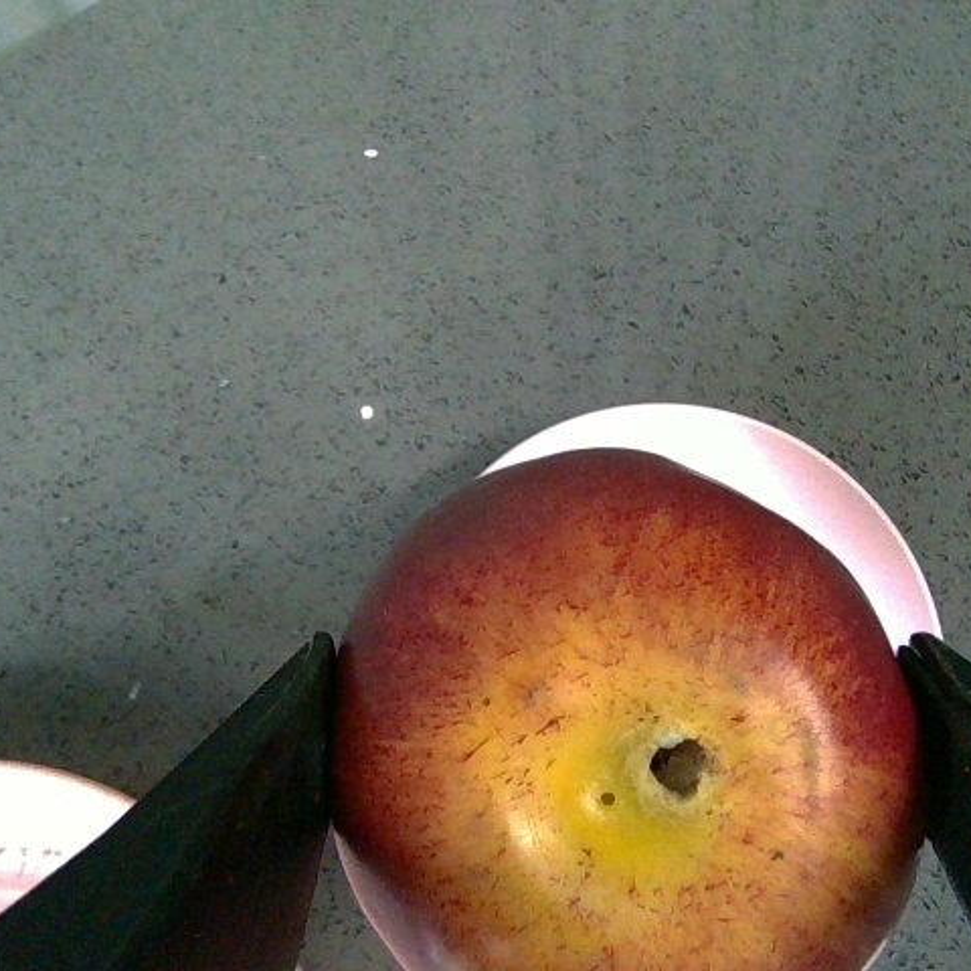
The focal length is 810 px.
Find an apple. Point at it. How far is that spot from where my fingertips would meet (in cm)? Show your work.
Where the fingertips would meet: pixel (609, 667), depth ≈ 10.2 cm
Apple: pixel (628, 733), depth ≈ 7.8 cm
Ahead = object depth − fingertip depth = 7.8 − 10.2 = -2.4 cm
Right of the fingertips ≈ 0.0 cm
Down from the fingertips ≈ 0.2 cm
Distance = √(ahead² + right² + down²) = √((-2.4)² + 0.0² + 0.2²) = 2.4 cm
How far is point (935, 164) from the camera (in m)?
0.283
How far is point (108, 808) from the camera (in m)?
0.187
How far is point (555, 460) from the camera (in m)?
0.097
